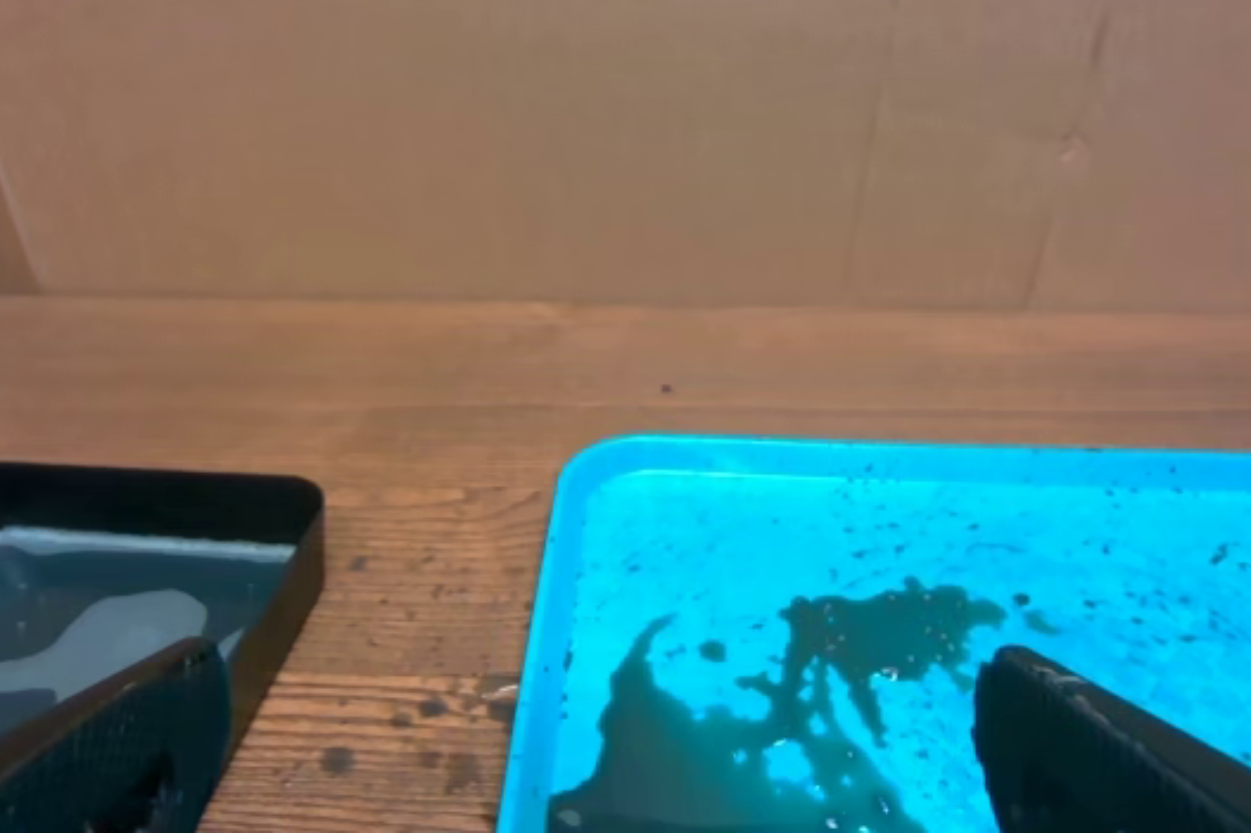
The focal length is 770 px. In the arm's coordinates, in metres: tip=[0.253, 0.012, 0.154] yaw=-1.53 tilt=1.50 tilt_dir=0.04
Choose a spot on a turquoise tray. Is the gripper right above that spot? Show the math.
Turquoise tray: at (1076, 570)
Spot straight below the gripper: below the picture
Offset right in the picture ≈ 0.216 m
Offset up in the picture ≈ 0.197 m
Picture right, in the arm's axes = (cos(yaw), sin(yaw)) = (cos(-1.53), sin(-1.53)) = (0.041, -0.999)
Picture up, in the arm's axes = (-sin(yaw), cos(yaw)) = (0.999, 0.041)
Move = offset right × picture right + offset up × picture up = 0.216 × (0.041, -0.999) + 0.197 × (0.999, 0.041) = (0.206, -0.208) m
Target = tip + move = (0.253, 0.012) + (0.206, -0.208) = (0.459, -0.196) m
Length of the move = √(0.206² + (-0.208)²) = 0.293 m
Lined up (within 0.02 m)? 0.293 ≥ 0.02, so no
